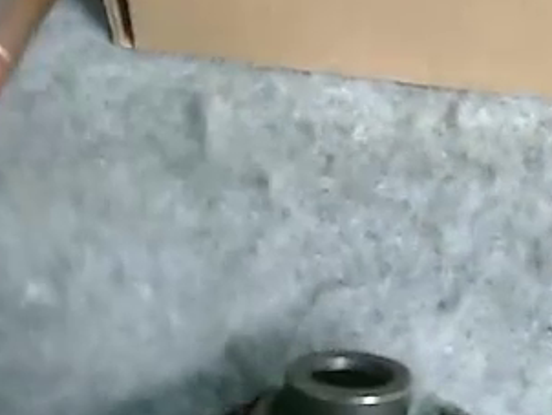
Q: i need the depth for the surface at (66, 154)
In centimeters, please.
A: The surface at (66, 154) is at a depth of 16.8 cm.
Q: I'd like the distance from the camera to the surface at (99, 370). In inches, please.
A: Along the camera's viewing axis, the surface at (99, 370) is 5.9 in out.
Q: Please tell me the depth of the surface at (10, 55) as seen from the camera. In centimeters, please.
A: Looking through the camera, the surface at (10, 55) is about 17.0 cm away.
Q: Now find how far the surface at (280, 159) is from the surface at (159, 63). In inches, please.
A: From the surface at (159, 63) to the surface at (280, 159) it is 1.3 in.
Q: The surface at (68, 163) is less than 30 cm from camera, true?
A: yes
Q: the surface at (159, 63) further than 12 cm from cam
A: yes
